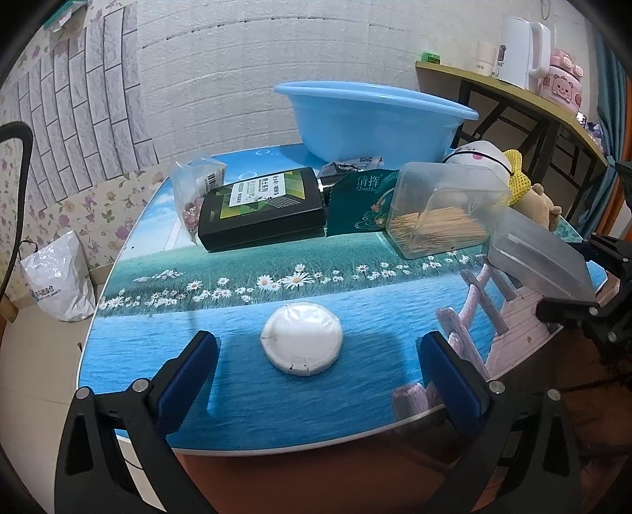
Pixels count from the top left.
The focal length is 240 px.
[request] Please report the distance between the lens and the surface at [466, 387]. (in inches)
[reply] Approx. 2.4 in
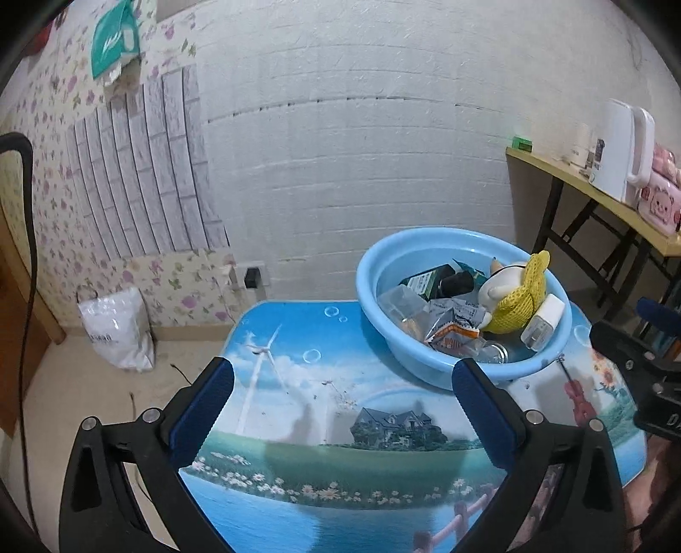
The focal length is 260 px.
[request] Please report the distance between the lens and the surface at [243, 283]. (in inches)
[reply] Approx. 34.3 in
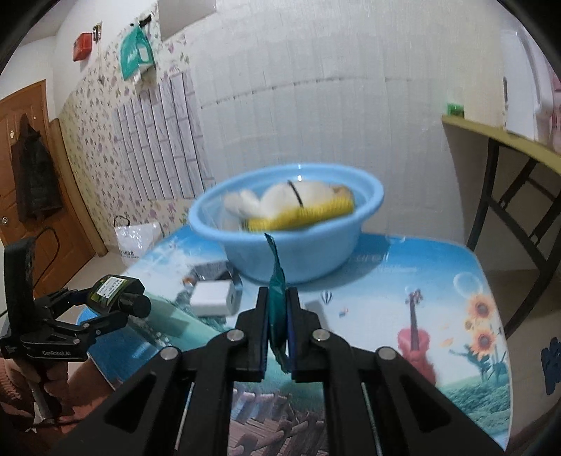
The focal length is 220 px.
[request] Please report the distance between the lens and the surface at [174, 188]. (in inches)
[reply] Approx. 38.3 in
